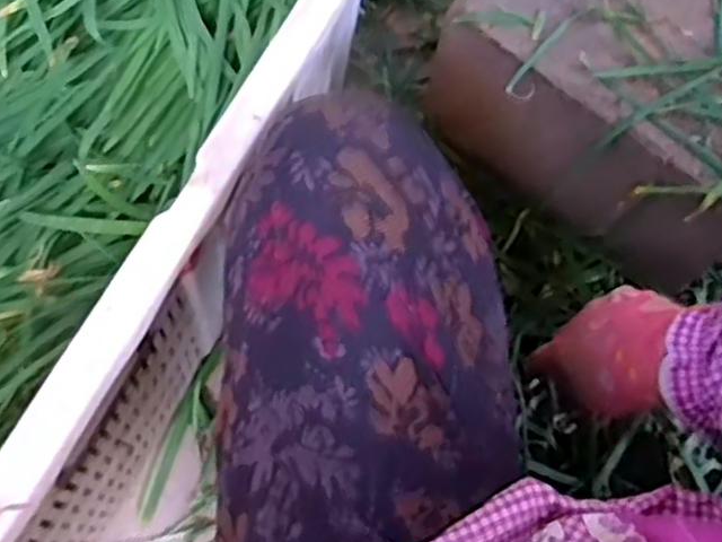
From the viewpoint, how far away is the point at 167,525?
70.8 centimetres

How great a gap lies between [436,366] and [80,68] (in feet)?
0.916

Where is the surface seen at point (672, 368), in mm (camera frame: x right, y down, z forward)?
(175, 51, 481)

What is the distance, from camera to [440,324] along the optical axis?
0.413 metres

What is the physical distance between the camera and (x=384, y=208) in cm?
40.1

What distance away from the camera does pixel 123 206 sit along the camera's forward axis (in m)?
0.468

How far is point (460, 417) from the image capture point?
426 millimetres

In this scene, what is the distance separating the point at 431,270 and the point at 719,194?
0.979 ft

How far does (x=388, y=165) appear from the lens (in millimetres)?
406

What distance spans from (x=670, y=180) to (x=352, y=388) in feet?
1.164

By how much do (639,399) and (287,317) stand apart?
0.802 ft

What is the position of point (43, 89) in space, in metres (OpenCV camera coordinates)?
(-0.193, -0.110, 0.467)

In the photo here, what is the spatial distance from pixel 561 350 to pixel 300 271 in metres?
0.239

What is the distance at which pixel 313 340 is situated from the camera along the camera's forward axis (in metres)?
0.393

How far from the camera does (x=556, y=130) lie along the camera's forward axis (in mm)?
689

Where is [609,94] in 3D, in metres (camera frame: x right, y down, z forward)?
(0.195, -0.142, 0.629)

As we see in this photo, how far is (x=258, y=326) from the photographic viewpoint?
406 mm
